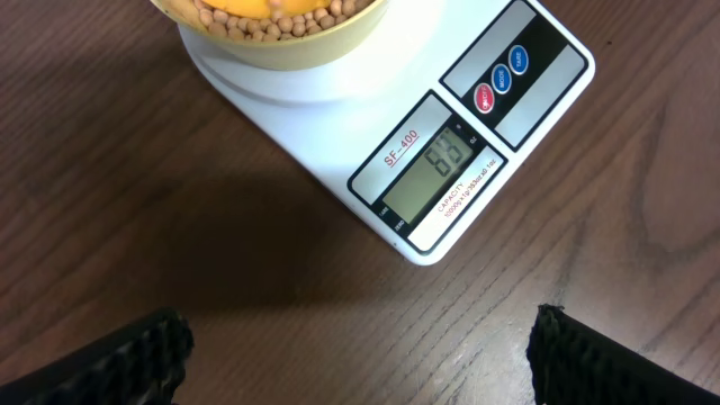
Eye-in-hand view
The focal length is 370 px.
In the wrist view, the vertical jog that puts the tool tip in line with the blue button near (519, 57) is fifty-six millimetres up.
The vertical component of the red button near (484, 91)'s offset from the gripper axis, in the wrist image, is forty-one millimetres up.
Counting only the direction the gripper points, the blue button near (519, 57) is ahead of the jaw tips by one hundred thirty-five millimetres.
Measured left/right from the fingertips, the blue button near (519, 57) sits eighty-three millimetres to the right.
The gap between the jaw tips and the display is about one hundred four millimetres.
To land the fingertips on the white digital scale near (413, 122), translate the gripper twenty-six millimetres to the right, twenty-eight millimetres up and one hundred eleven millimetres forward.
The arm's lateral step to align the jaws with the red button near (484, 91) is sixty-three millimetres to the right.
